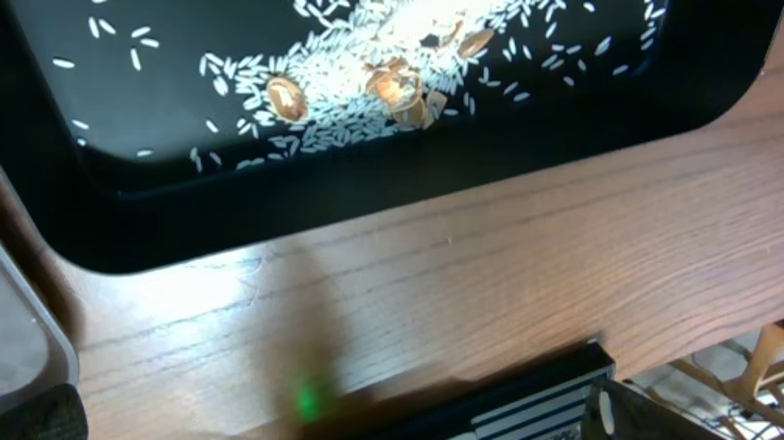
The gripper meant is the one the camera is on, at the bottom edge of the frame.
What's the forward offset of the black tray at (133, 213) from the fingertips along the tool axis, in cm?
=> Around 11.6 cm forward.
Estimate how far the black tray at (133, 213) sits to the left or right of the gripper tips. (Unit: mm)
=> 77 mm left, roughly.
